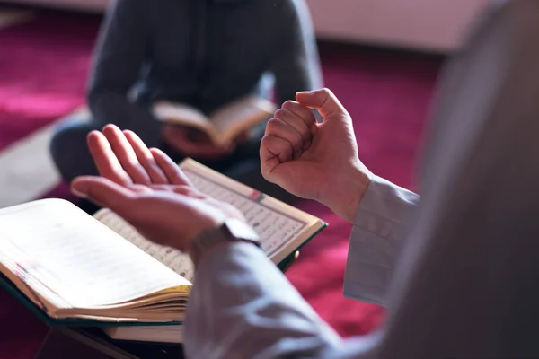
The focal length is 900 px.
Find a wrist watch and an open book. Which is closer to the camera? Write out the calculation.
Wrist watch: pixel (222, 237), depth ≈ 90.0 cm
Open book: pixel (218, 118), depth ≈ 190.4 cm
Comparison: 90.0 < 190.4
Closer to the camera: wrist watch
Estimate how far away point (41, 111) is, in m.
2.499
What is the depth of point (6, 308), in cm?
158.9
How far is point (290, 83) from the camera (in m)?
1.874
